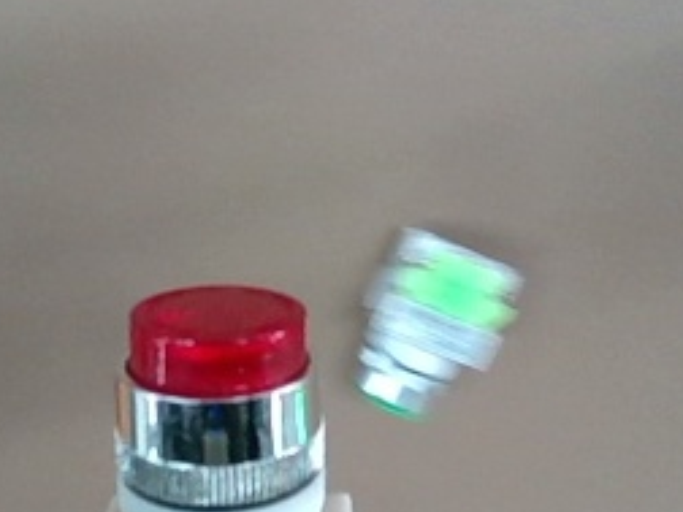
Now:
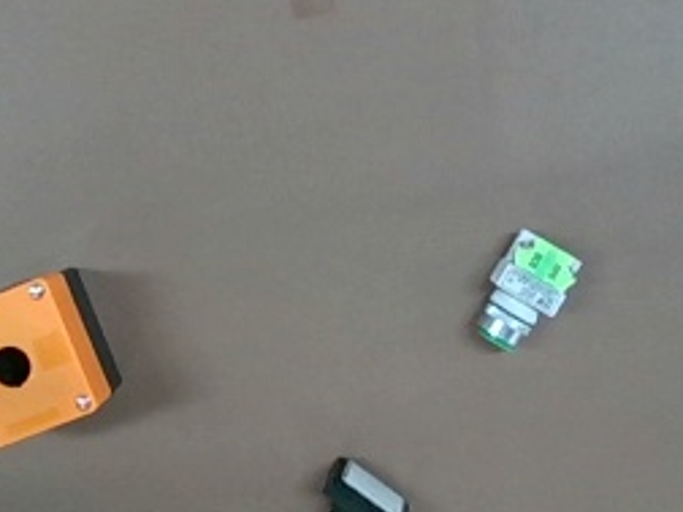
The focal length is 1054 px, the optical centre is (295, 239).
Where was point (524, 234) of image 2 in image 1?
[416, 236]
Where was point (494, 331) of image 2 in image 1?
[383, 394]
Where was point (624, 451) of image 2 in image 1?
[586, 507]
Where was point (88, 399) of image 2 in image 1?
out of view
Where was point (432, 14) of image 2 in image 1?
out of view
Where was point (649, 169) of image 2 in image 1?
[609, 107]
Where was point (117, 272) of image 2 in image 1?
out of view
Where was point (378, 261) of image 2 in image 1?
hidden
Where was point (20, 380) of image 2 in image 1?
out of view
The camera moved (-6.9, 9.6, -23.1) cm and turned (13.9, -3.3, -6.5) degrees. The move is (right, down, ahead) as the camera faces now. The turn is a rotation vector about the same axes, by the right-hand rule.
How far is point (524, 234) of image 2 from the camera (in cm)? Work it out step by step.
Match in image 1: (416, 236)
Lens distortion: small
Without the rotation = (416, 236) rotated by (-13.9, 3.3, 6.5) degrees = (468, 515)
Disparity in y = 515 - 234 = 281 px
Pixels from centre = 515 - 239 = 276 px
Depth = (focal length × move down - pixels from centre × move ahead) / disparity = (1054 × 9.6 - 276 × (-23.1)) / 281 = (10118.4 - (-6375.6)) / 281 = 16494 / 281 = 58.7 cm
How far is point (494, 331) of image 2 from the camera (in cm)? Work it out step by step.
Match in image 1: (383, 394)
Lens distortion: small
Without the rotation = (383, 394) rotated by (-13.9, 3.3, 6.5) degrees = (418, 686)
Disparity in y = 686 - 331 = 355 px
Pixels from centre = 686 - 239 = 447 px
Depth = (focal length × move down - pixels from centre × move ahead) / disparity = (1054 × 9.6 - 447 × (-23.1)) / 355 = (10118.4 - (-10325.7)) / 355 = 20444.1 / 355 = 57.6 cm
